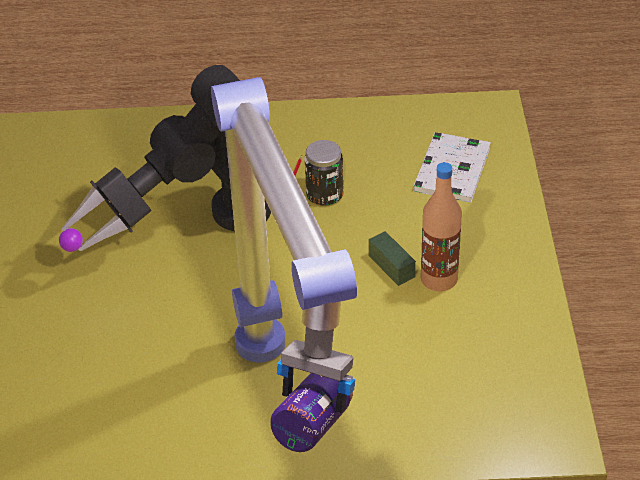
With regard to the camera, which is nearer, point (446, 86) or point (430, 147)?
point (430, 147)

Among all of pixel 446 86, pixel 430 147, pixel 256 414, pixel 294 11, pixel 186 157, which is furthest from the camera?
pixel 294 11

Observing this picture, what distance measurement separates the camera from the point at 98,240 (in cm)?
269.8

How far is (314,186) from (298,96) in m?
1.601

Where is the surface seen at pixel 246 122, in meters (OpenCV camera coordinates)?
(-0.117, -0.187, 2.135)

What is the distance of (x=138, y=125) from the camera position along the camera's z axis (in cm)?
312.3

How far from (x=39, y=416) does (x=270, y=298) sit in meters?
0.487

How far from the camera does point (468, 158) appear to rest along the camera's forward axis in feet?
9.783

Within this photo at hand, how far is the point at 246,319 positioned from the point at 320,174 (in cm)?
45.4

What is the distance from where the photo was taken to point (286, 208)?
2.035 m

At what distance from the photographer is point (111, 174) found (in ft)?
8.780

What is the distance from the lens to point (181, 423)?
2.500 m

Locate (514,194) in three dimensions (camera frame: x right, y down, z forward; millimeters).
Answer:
(422, -99, 2918)

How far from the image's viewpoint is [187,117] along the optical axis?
2.684m

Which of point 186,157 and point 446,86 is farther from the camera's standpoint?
point 446,86

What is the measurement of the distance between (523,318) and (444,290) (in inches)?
6.71

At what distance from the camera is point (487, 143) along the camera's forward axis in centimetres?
301.6
